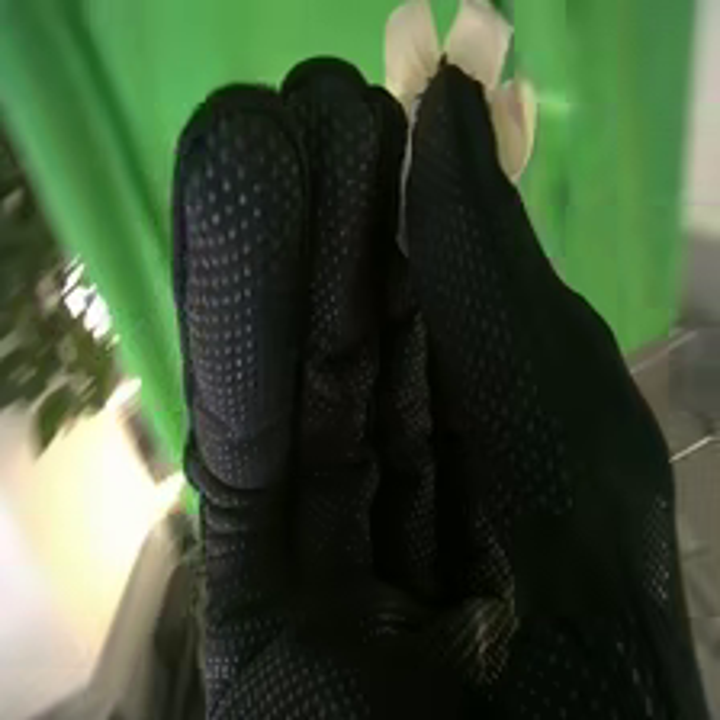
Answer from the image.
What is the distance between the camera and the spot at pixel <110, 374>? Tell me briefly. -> Maybe 7.3 ft.
